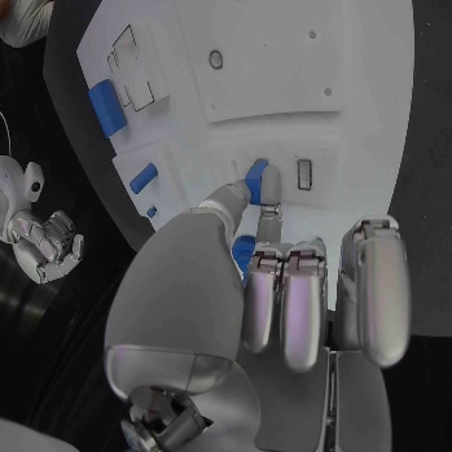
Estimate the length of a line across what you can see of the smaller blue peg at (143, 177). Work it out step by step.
Actual size ~ 3.8 cm
Endpoints: (131, 189), (156, 167)
Size in the image = sqrt((156 - 131)**2 + (189 - 167)**2) = 33 px
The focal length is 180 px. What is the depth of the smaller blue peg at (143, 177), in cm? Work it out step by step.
Depth = focal length * actual size / size in the image = 180 * 3.8 / 33 = 20.7 cm
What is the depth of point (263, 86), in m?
0.107
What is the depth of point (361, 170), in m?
0.112
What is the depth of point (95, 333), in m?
0.819
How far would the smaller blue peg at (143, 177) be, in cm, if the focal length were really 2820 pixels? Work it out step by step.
Depth = focal length * actual size / size in the image = 2820 * 3.8 / 33 = 324.7 cm
